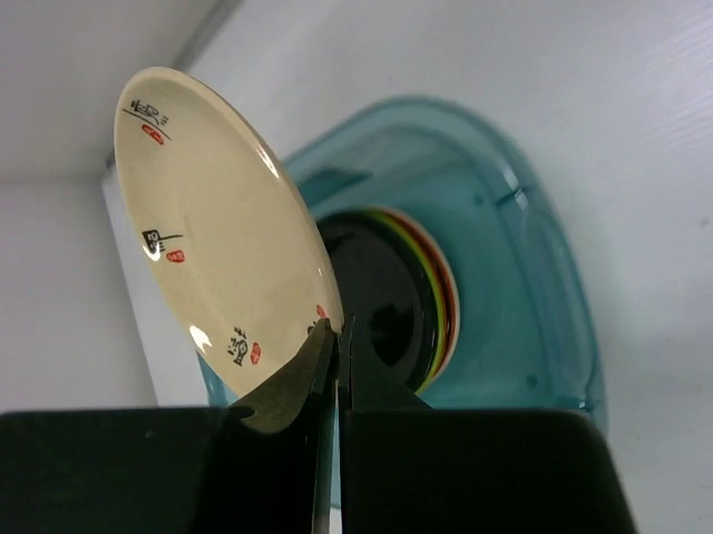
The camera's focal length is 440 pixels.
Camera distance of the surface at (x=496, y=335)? About 12.1in
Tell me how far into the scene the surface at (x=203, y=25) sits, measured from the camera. About 19.6in
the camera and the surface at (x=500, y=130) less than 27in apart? Yes
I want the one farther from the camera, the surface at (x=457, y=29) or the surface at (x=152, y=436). The surface at (x=457, y=29)
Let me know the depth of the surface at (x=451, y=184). About 12.3in
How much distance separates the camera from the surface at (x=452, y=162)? About 12.0in
